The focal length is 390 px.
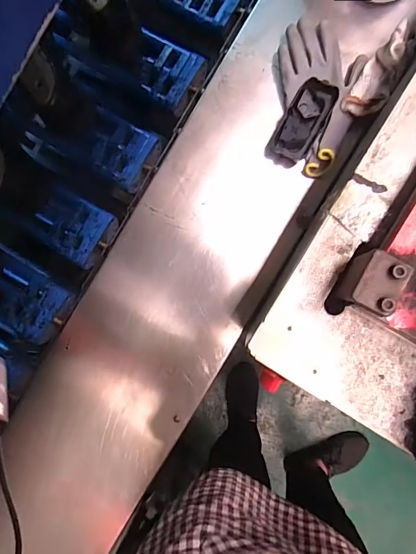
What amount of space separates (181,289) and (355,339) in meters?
0.261

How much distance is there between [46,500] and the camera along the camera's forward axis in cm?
57.1

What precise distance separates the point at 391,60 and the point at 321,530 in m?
0.661

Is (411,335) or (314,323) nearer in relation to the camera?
(411,335)

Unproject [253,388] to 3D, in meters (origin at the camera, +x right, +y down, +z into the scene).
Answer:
(0.139, 0.338, 1.170)

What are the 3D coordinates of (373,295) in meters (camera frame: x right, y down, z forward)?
(0.140, 0.016, 0.326)

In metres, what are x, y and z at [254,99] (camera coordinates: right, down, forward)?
(0.067, -0.257, 0.561)

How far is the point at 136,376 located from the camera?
0.570 m

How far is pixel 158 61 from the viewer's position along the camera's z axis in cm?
60.6

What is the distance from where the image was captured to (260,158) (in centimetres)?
55.9

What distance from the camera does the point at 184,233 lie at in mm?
563

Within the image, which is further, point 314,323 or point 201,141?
point 201,141

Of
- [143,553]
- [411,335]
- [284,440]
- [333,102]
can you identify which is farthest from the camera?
[284,440]

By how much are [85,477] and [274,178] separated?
20.38 inches

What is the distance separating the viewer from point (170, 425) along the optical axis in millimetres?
557

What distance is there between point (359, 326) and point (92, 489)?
1.497 ft

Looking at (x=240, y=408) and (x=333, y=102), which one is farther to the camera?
(x=240, y=408)

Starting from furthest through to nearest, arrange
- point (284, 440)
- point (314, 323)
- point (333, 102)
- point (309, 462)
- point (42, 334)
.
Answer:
point (284, 440) > point (309, 462) > point (42, 334) > point (333, 102) > point (314, 323)

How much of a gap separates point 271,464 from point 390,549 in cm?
49.8

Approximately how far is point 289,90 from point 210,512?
1.898 ft

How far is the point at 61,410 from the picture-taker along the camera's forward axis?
57.5 cm

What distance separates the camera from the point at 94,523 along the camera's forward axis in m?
0.568

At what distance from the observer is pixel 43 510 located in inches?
22.45
